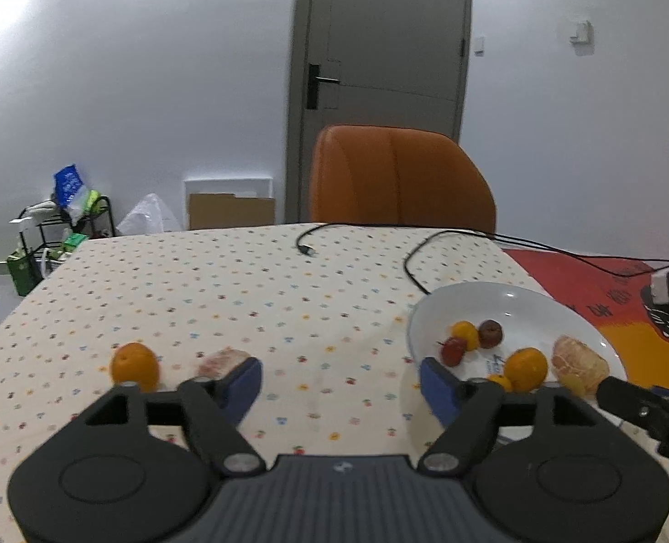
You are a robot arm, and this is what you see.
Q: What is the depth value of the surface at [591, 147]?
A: 75.6 centimeters or so.
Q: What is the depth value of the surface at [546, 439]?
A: 5.8 centimeters or so.
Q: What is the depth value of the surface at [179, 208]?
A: 163.2 centimeters or so.
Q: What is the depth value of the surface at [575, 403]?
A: 7.3 centimeters or so.
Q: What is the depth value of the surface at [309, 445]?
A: 20.0 centimeters or so.
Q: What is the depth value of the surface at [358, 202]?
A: 62.8 centimeters or so.
